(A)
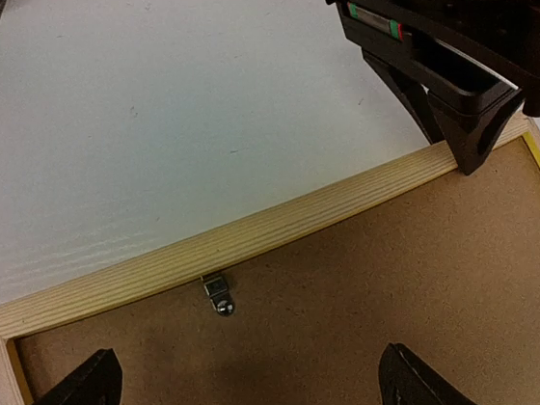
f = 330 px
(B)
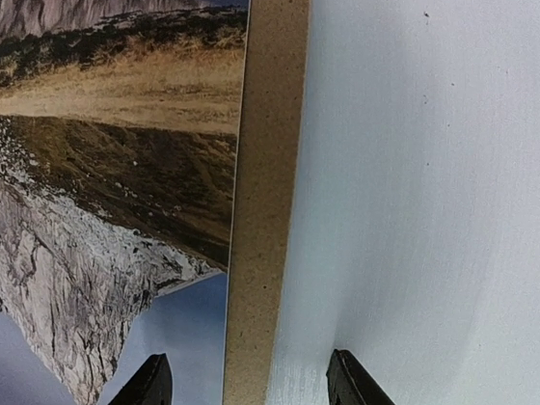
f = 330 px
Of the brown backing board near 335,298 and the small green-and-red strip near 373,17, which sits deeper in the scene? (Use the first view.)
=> It's the brown backing board.
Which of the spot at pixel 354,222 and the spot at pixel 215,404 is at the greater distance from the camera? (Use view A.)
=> The spot at pixel 354,222 is farther.
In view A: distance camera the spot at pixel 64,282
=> Looks like 128 mm.
